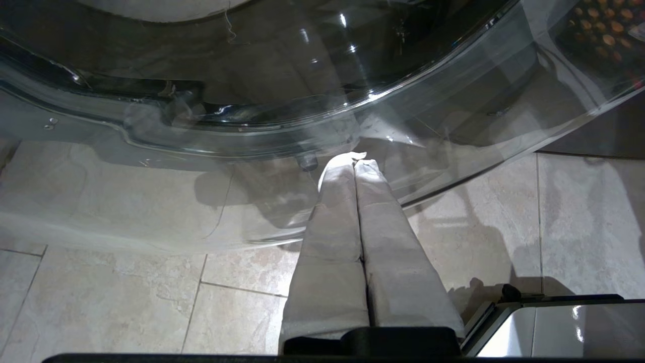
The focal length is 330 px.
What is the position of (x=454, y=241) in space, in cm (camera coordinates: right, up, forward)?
(28.5, -11.8, 69.3)

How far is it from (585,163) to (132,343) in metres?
1.041

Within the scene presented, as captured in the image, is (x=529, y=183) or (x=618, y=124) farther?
(x=529, y=183)

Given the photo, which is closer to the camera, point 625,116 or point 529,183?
point 625,116

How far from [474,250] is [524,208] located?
0.487 ft

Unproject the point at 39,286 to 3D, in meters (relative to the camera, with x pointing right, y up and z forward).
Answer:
(-0.586, -0.210, 0.687)

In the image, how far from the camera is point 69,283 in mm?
686

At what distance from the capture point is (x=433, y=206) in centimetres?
71.6

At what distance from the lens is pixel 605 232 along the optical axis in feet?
2.261

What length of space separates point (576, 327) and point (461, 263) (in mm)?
276

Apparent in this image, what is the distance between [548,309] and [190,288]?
0.619 metres

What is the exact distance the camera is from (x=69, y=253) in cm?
70.5

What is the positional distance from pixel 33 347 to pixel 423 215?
2.722 feet

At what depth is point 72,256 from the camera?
2.304ft

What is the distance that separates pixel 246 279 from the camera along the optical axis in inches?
26.78

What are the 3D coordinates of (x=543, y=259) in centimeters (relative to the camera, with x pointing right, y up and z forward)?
(46.5, -15.4, 67.6)

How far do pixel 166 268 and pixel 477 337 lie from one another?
59.0cm

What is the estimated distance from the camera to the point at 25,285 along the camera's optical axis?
68.7 centimetres

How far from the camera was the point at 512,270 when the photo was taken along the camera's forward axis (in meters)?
0.672

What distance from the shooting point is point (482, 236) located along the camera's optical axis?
0.694 metres
